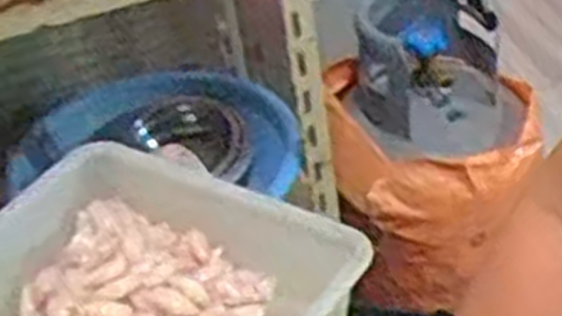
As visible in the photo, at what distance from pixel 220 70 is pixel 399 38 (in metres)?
0.235

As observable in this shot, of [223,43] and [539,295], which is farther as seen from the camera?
[223,43]

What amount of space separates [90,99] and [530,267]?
96.3cm

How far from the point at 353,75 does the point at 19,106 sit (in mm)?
461

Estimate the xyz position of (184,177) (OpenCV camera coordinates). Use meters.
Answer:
(-0.078, 0.017, 0.892)

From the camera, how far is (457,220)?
1.372 m

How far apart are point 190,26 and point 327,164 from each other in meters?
0.237

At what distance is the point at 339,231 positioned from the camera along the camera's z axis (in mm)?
807

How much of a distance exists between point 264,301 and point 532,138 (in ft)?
2.061

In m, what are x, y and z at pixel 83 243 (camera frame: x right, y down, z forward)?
(-0.152, 0.067, 0.854)

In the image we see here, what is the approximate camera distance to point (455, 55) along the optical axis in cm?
140.2

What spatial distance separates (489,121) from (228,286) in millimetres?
659

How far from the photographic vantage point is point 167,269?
85.0 centimetres

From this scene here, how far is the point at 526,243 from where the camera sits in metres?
0.408

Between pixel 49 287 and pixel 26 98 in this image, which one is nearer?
pixel 49 287

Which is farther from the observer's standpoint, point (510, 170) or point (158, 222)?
point (510, 170)

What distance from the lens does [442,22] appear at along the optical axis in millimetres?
1402

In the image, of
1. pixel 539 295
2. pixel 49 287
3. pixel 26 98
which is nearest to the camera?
pixel 539 295

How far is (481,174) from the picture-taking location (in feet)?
4.441

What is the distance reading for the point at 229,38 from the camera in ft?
4.450

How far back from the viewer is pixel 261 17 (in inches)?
53.83

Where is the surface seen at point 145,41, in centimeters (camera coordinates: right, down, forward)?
(-15.2, -13.2, 125.9)

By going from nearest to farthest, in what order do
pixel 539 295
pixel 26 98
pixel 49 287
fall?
pixel 539 295 < pixel 49 287 < pixel 26 98
